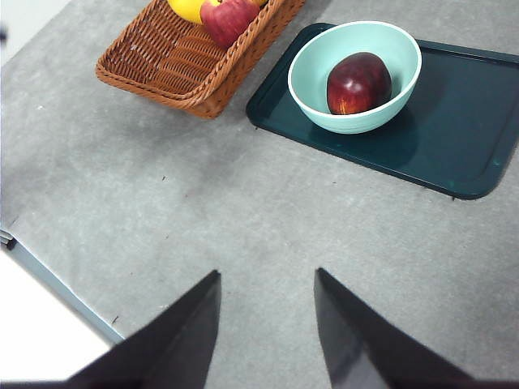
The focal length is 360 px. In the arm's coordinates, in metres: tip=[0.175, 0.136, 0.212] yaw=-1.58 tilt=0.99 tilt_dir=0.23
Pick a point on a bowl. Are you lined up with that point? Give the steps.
Bowl: at (384, 40)
Spot straight below the gripper: (352, 365)
Error right in the picture ≈ 0.072 m
Error up in the picture ≈ 0.277 m
Picture right, in the arm's axes = (cos(yaw), sin(yaw)) = (cos(-1.58), sin(-1.58)) = (-0.009, -1.000)
Picture up, in the arm's axes = (-sin(yaw), cos(yaw)) = (1.000, -0.009)
Move = error right · picture right + error up · picture up = 0.072 · (-0.009, -1.000) + 0.277 · (1.000, -0.009) = (0.276, -0.074) m
Target = tip + move = (0.175, 0.136) + (0.276, -0.074) = (0.451, 0.062) m
Distance to move = √(0.276² + (-0.074)²) = 0.286 m
Lined up (within 0.02 m)? 0.286 ≥ 0.02, so no
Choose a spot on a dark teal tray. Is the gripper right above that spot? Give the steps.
Dark teal tray: at (449, 143)
Spot straight below the gripper: (352, 365)
Error right in the picture ≈ 0.110 m
Error up in the picture ≈ 0.180 m
Picture right, in the arm's axes = (cos(yaw), sin(yaw)) = (cos(-1.58), sin(-1.58)) = (-0.009, -1.000)
Picture up, in the arm's axes = (-sin(yaw), cos(yaw)) = (1.000, -0.009)
Move = error right · picture right + error up · picture up = 0.110 · (-0.009, -1.000) + 0.180 · (1.000, -0.009) = (0.179, -0.112) m
Target = tip + move = (0.175, 0.136) + (0.179, -0.112) = (0.354, 0.024) m
Distance to move = √(0.179² + (-0.112)²) = 0.211 m
Lined up (within 0.02 m)? 0.211 ≥ 0.02, so no
